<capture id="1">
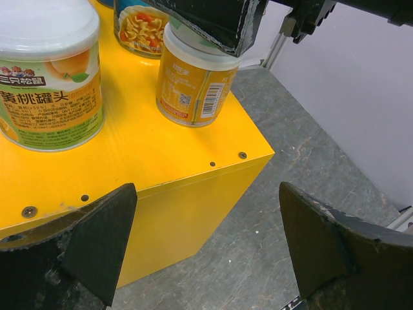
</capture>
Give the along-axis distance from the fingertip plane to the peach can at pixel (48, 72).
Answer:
4.1 cm
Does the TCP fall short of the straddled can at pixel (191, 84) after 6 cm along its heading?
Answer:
yes
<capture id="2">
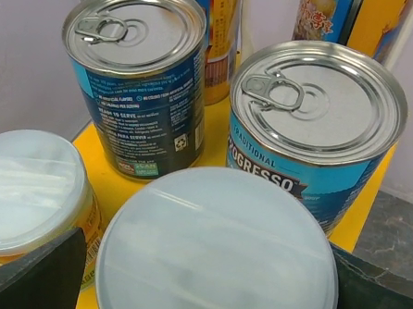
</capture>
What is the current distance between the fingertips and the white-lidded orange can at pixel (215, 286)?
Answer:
5.4 cm
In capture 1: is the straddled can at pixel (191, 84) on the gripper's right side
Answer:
no
